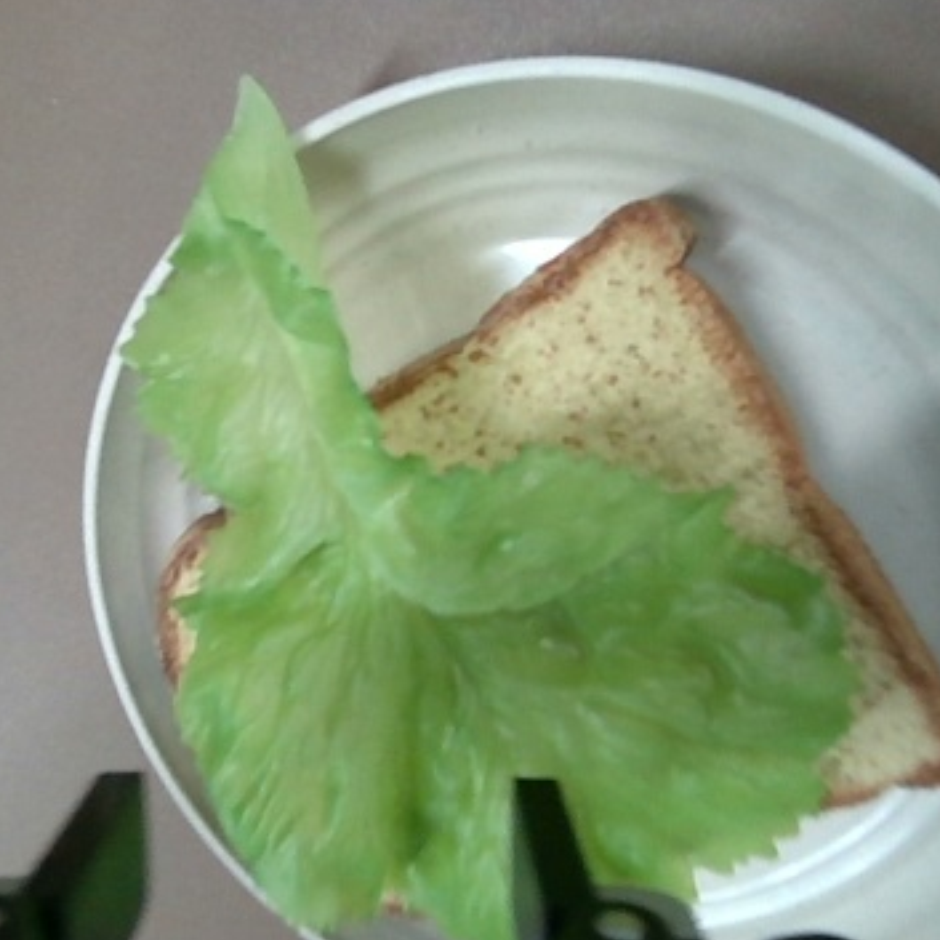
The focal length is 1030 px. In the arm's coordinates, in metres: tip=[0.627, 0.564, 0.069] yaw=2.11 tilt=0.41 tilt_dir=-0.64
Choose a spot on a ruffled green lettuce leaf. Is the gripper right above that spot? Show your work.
Ruffled green lettuce leaf: pixel (448, 637)
Spot straight below the gripper: (385, 757)
Offset right in the picture ≈ 0.010 m
Offset up in the picture ≈ 0.022 m
Picture right, in the arm's axes = (cos(yaw), sin(yaw)) = (cos(2.11), sin(2.11)) = (-0.513, 0.858)
Picture up, in the arm's axes = (-sin(yaw), cos(yaw)) = (-0.858, -0.513)
Move = offset right × picture right + offset up × picture up = 0.010 × (-0.513, 0.858) + 0.022 × (-0.858, -0.513) = (-0.024, -0.003) m
Target = tip + move = (0.627, 0.564) + (-0.024, -0.003) = (0.603, 0.561) m
Distance to move = √((-0.024)² + (-0.003)²) = 0.024 m
Lined up (within 0.02 m)? 0.024 ≥ 0.02, so no
